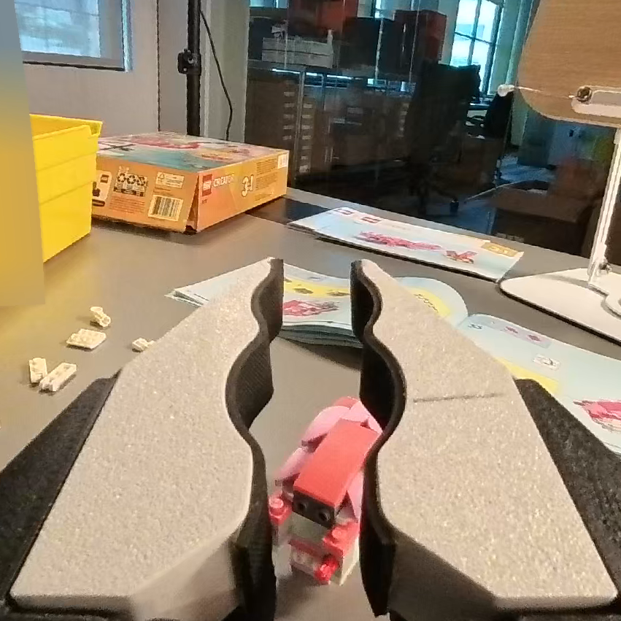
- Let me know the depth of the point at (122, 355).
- 35 cm.
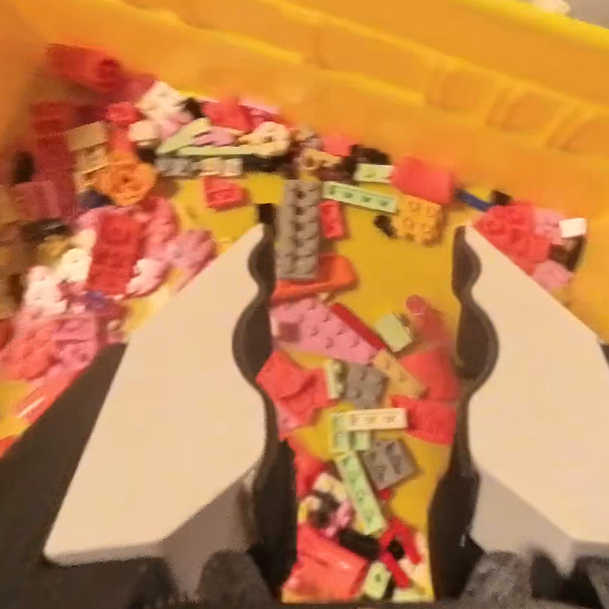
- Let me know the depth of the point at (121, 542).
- 7 cm.
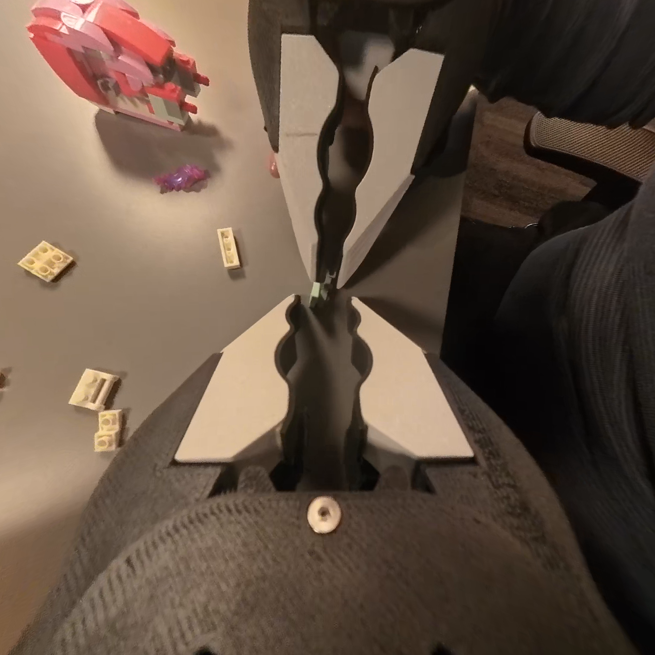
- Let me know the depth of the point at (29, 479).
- 11 cm.
